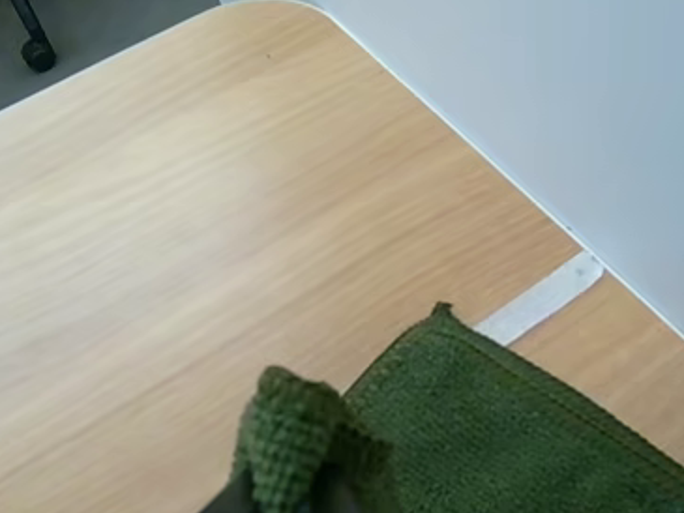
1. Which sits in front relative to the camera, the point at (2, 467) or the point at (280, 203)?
The point at (2, 467).
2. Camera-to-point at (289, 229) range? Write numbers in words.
Two hundred sixty-six millimetres.
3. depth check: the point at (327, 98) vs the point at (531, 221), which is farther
The point at (327, 98).
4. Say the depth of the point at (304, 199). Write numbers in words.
Two hundred seventy-four millimetres.
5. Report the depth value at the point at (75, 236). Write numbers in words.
Two hundred eighty-one millimetres.
